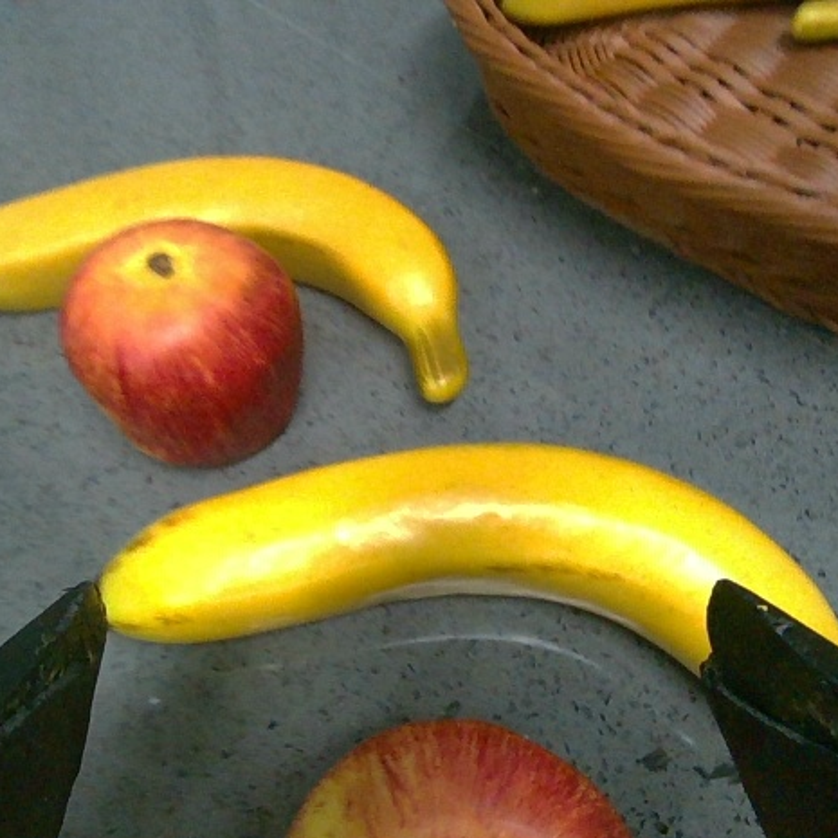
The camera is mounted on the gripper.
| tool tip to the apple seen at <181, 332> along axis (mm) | 98 |
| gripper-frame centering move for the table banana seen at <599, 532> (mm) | 58 to the right; 38 down |
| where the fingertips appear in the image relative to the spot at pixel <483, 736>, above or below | above |
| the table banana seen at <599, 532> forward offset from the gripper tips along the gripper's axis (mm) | 64 |
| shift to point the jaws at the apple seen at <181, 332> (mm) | 46 to the left; 1 up |
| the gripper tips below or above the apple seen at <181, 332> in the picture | below |
